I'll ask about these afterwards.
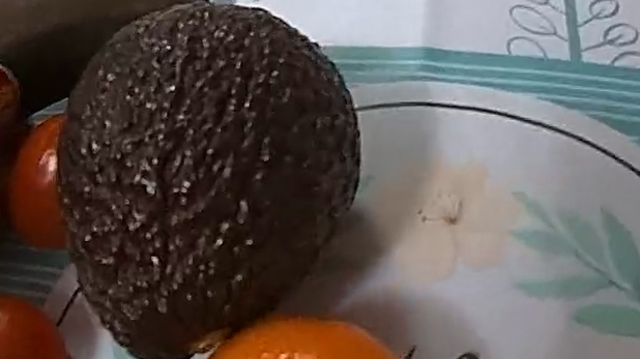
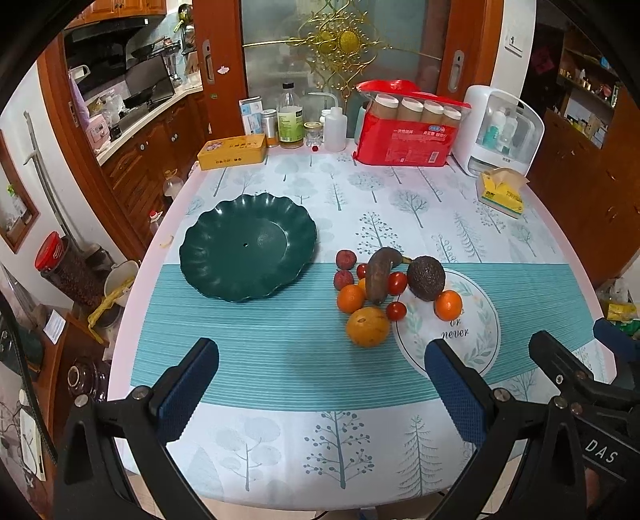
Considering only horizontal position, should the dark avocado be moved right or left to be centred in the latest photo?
Left.
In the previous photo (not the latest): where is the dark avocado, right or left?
Left.
